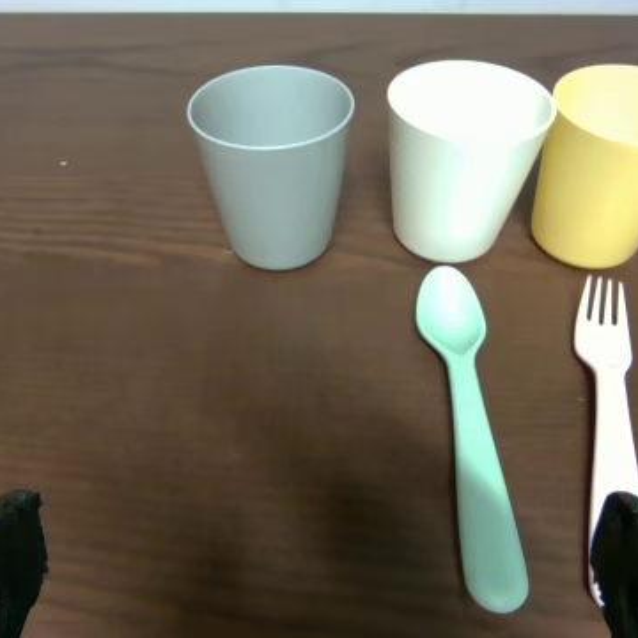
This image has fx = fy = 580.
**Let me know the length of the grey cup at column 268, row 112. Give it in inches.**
approximately 4.0in

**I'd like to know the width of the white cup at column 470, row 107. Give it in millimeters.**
approximately 66mm

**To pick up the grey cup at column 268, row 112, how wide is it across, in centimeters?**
approximately 6.4cm

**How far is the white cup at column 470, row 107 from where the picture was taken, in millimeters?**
approximately 304mm

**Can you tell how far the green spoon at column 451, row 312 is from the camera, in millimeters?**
approximately 281mm

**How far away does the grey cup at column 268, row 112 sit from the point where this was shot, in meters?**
approximately 0.301m

